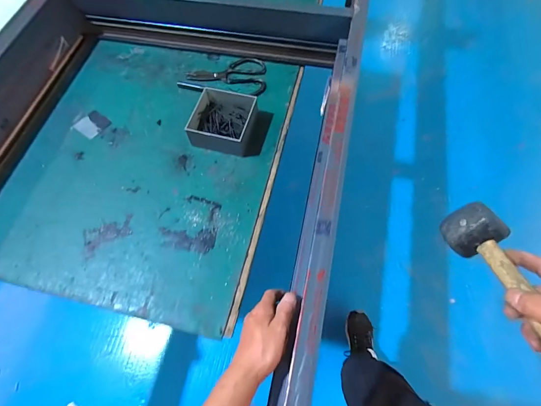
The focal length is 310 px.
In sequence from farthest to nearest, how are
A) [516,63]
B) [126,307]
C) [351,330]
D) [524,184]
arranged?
[516,63]
[524,184]
[351,330]
[126,307]

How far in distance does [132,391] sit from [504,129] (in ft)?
6.726

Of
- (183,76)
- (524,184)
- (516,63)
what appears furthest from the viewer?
(516,63)

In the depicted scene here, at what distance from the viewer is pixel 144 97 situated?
0.744 metres

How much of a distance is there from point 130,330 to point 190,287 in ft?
2.798

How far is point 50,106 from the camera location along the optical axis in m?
0.750

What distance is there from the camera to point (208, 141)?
0.675 meters

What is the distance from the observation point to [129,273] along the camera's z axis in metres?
0.565

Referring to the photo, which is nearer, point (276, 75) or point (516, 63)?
point (276, 75)

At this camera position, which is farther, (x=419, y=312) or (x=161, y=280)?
(x=419, y=312)

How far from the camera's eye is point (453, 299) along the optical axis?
1188 millimetres

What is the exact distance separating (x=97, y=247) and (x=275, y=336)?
1.299 feet

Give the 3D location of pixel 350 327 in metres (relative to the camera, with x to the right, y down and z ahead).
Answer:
(0.292, 0.456, 1.127)

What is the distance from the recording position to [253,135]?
26.71 inches

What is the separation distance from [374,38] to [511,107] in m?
0.842

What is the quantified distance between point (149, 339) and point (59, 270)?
2.617 feet

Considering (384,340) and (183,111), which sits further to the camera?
(384,340)

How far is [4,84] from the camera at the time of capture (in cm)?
69.8

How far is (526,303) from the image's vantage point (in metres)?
0.319

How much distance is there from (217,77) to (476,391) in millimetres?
1334

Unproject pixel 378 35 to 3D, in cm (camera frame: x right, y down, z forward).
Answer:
(66.2, -102.3, 189.1)

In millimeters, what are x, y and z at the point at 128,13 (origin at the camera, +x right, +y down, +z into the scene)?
(-369, -493, 803)

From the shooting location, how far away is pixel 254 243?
58.2cm
